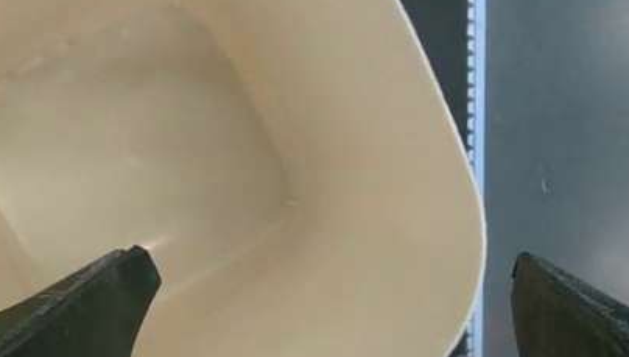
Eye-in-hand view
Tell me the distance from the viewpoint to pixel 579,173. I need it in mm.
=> About 475 millimetres.
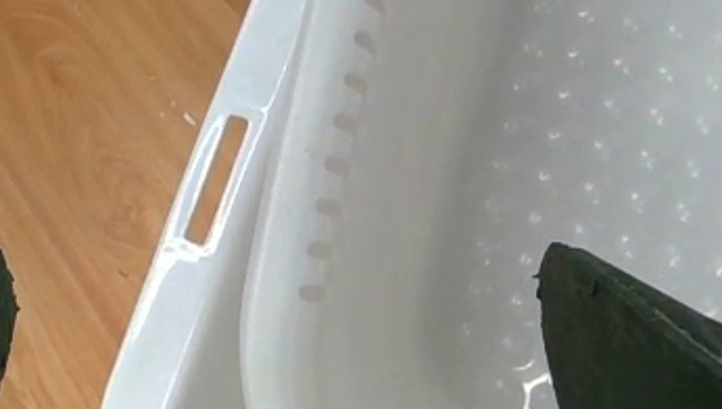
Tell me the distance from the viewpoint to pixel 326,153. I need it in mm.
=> About 244 millimetres.
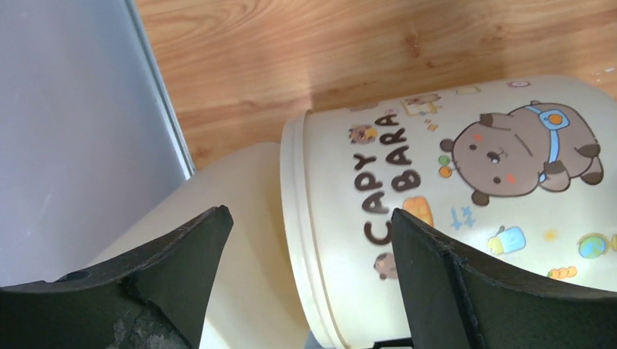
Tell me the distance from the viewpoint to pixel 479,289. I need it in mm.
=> About 73 millimetres.
